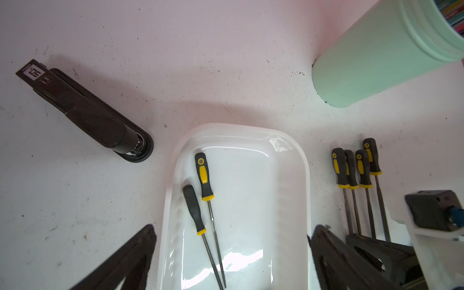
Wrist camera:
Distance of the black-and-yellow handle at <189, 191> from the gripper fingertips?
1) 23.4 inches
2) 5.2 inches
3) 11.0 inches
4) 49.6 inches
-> 2) 5.2 inches
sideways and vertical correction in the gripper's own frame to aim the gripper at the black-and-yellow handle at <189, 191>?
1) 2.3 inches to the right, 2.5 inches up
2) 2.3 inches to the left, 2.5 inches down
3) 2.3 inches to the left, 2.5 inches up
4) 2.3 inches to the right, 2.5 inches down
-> 2) 2.3 inches to the left, 2.5 inches down
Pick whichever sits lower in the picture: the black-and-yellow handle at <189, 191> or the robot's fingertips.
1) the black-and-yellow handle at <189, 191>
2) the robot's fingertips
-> 2) the robot's fingertips
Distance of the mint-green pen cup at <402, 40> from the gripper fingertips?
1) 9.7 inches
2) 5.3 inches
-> 1) 9.7 inches
